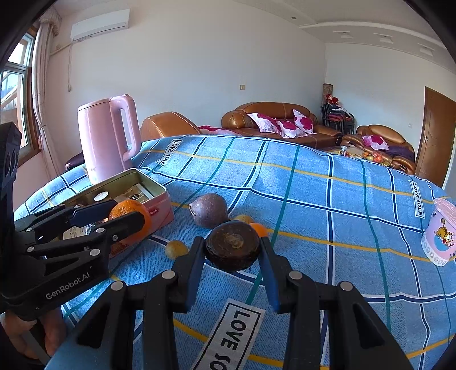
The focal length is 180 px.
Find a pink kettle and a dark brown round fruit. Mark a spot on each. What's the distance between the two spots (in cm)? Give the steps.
Pink kettle: pixel (108, 156), depth ~ 34.8 cm
Dark brown round fruit: pixel (231, 248), depth ~ 10.4 cm
Difference across the image ~ 32.9 cm
Depth difference = 34.8 - 10.4 = 24.4 cm
Straight-line distance = sqrt(difference across the image**2 + depth difference**2) = sqrt(32.9**2 + 24.4**2) = 41.0 cm
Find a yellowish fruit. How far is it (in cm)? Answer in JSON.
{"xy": [174, 248], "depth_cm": 17.9}
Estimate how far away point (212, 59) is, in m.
1.940
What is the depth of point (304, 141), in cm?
223.7
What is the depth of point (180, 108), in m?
2.094
